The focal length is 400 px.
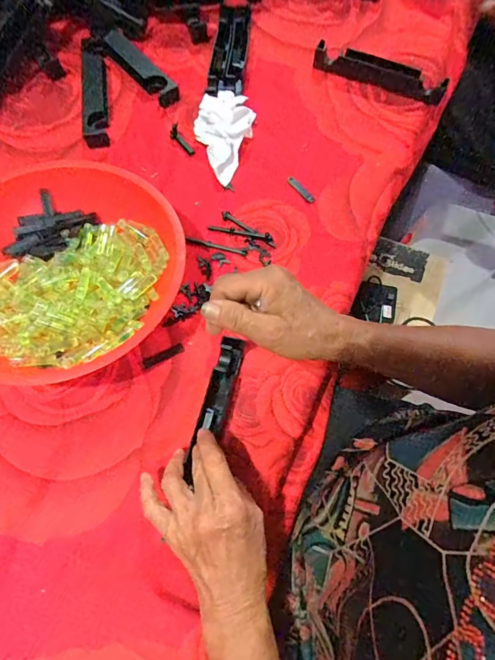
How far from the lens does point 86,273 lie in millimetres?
434

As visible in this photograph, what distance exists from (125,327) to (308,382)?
20.0 cm

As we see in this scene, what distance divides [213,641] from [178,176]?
19.91 inches

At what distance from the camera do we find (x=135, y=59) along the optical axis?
0.600m

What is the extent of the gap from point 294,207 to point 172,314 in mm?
214

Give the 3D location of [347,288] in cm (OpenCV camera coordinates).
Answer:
(12.0, -5.0, 48.0)

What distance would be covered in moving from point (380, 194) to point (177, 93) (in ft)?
1.061

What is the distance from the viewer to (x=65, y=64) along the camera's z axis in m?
0.614

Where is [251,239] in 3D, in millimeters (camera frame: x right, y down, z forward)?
(5, -111, 493)

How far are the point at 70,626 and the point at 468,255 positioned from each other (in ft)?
3.822

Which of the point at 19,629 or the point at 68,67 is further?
the point at 68,67

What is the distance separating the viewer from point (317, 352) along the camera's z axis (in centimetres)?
30.2

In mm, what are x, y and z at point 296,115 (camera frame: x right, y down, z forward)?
(71, -314, 586)

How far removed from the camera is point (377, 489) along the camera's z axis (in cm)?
31.3

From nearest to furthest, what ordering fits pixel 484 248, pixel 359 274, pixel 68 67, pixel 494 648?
pixel 494 648 < pixel 359 274 < pixel 68 67 < pixel 484 248

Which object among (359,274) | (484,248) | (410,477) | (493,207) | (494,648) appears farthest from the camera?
(484,248)

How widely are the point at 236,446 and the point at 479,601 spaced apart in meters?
0.250

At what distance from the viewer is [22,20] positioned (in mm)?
593

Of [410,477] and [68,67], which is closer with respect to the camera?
[410,477]

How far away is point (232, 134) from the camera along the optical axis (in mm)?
528

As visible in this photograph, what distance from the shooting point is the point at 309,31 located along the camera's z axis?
25.88 inches

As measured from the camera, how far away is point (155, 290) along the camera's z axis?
429mm

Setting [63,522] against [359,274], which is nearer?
[63,522]
